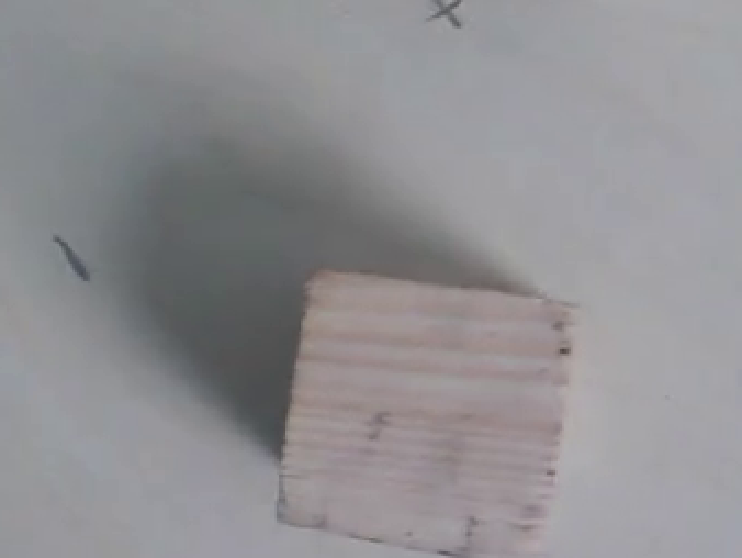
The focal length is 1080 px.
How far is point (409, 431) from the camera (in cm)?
20.2
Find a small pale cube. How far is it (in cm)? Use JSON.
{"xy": [422, 438], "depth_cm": 20.2}
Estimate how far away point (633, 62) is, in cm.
24.2
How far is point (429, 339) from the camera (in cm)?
20.2
